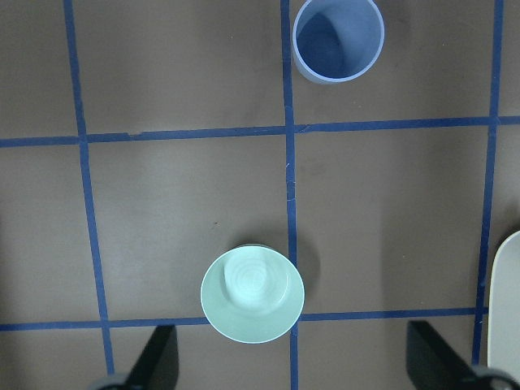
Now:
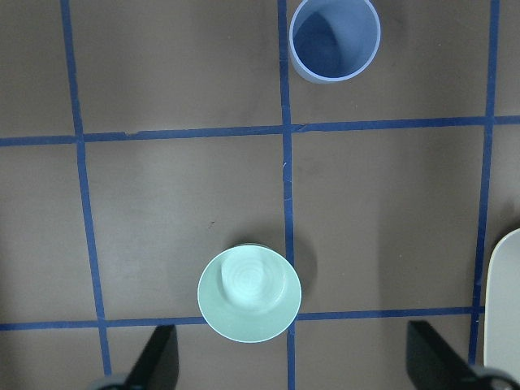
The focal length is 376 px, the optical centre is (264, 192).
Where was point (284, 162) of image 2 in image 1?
[287, 163]
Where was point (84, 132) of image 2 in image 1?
[87, 132]
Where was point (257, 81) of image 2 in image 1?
[260, 82]
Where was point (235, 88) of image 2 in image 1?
[238, 89]
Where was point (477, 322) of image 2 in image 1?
[480, 323]
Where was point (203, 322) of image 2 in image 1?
[206, 322]
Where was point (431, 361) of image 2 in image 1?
on the gripper
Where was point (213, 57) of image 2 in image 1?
[216, 57]
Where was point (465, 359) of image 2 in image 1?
[467, 360]
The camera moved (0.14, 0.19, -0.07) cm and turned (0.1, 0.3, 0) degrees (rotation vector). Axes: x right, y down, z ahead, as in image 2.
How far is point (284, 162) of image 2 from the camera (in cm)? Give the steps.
Match in image 1: (287, 163)
Lens distortion: small
With the camera's turn undone = (287, 163) rotated by (-0.1, -0.3, 0) degrees = (285, 164)
Disparity in y = 164 - 162 = 2 px, too small to triangulate
Depth by eye ≈ 44.9 cm
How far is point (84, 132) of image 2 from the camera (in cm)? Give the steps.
Match in image 1: (87, 132)
Lens distortion: small
With the camera's turn undone = (87, 132) rotated by (-0.1, -0.3, 0) degrees = (85, 133)
Disparity in x = 85 - 84 = 1 px, too small to triangulate
Depth by eye ≈ 44.3 cm
